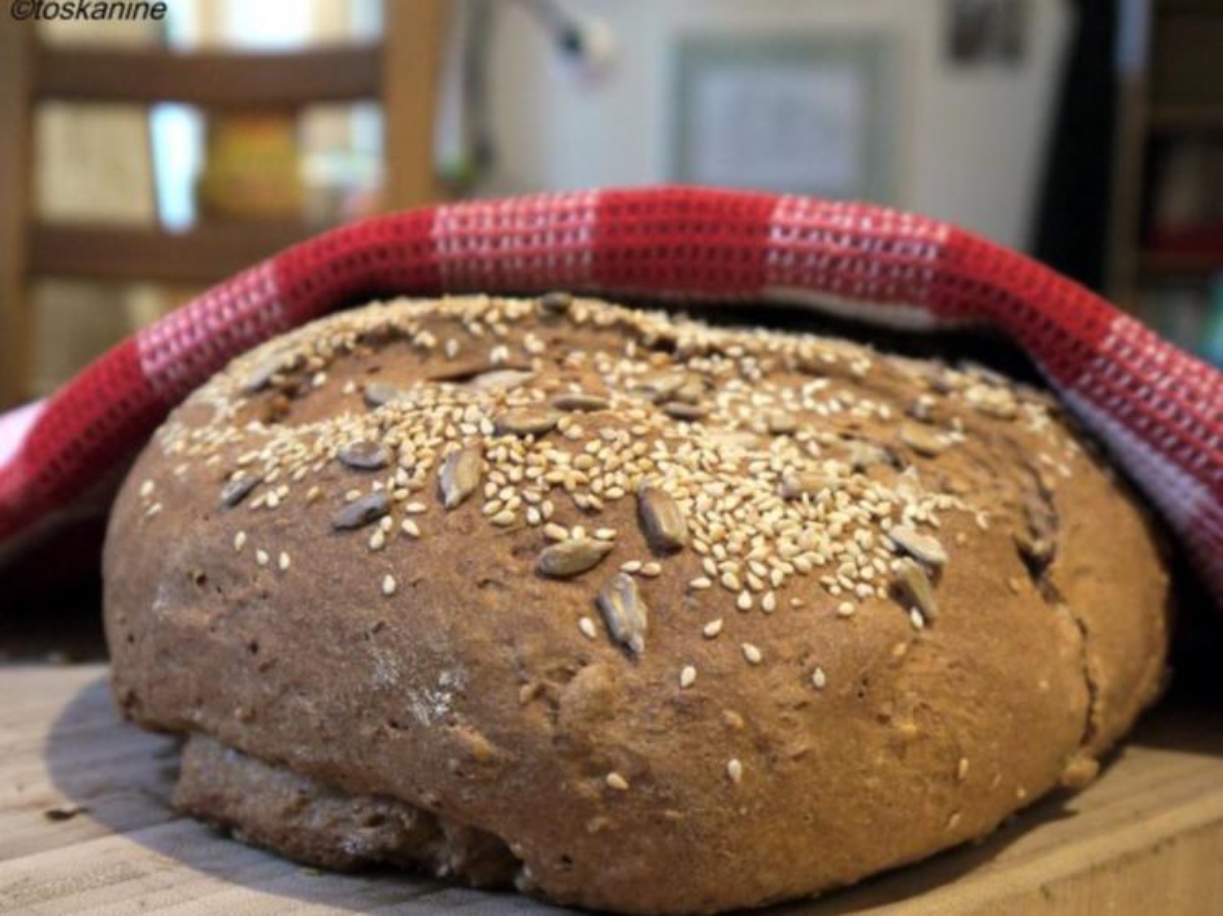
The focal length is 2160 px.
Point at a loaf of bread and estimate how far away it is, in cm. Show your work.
Location: (626, 603)
Endpoints: (105, 571), (1165, 620)
Span in the image = √((1165 - 105)² + (620 - 571)²) = 1061 px
Real span ≈ 17.5 cm
Distance = focal length · real span / span in the image = 2160 · 17.5 / 1061 = 35.6 cm
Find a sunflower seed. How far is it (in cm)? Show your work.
Location: (625, 612)
Endpoints: (612, 576), (638, 654)
Span in the image = √((638 - 612)² + (654 - 576)²) = 82 px
Real span ≈ 1.3 cm
Distance = focal length · real span / span in the image = 2160 · 1.3 / 82 = 34.2 cm
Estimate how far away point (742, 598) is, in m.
0.34
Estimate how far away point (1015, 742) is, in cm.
36.7
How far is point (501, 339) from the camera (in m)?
0.40
